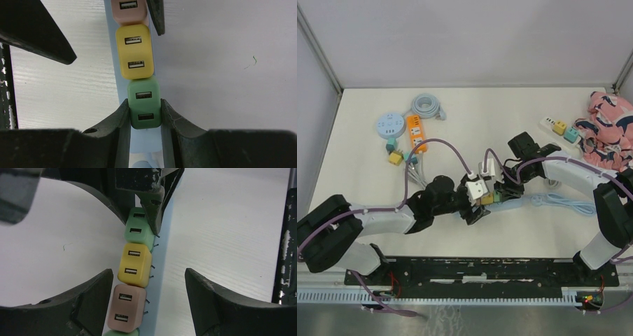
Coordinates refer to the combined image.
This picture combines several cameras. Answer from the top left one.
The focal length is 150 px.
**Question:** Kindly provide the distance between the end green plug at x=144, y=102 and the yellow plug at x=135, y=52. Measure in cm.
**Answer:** 4.0 centimetres

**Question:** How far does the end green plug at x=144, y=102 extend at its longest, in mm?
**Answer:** 41 millimetres

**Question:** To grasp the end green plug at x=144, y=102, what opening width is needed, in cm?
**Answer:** 2.5 centimetres

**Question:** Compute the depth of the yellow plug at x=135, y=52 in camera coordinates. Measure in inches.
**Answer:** 4.4 inches

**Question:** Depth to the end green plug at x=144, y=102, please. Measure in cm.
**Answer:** 12.0 centimetres

